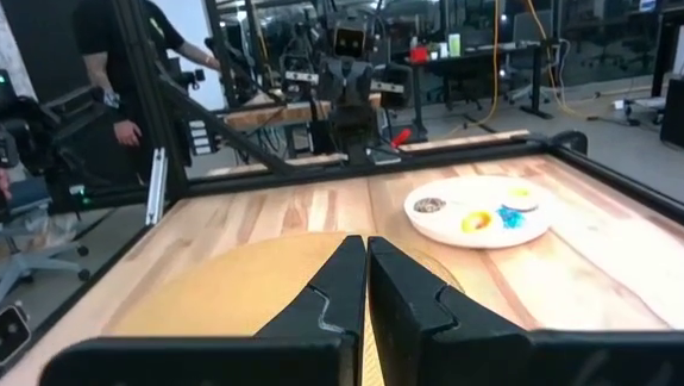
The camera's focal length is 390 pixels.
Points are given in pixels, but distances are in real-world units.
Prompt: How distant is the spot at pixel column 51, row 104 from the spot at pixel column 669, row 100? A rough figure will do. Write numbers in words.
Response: Thirteen feet.

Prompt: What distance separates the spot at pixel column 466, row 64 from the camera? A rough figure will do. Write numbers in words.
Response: Sixteen feet.

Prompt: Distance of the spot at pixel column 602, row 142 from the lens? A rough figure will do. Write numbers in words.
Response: Eleven feet.

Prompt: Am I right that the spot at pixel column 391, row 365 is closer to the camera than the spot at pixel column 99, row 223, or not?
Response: Yes.

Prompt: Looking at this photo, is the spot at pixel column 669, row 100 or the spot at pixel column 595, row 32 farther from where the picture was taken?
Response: The spot at pixel column 595, row 32.

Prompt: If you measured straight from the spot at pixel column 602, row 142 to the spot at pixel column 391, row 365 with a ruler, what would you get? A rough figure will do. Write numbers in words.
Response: Thirteen feet.

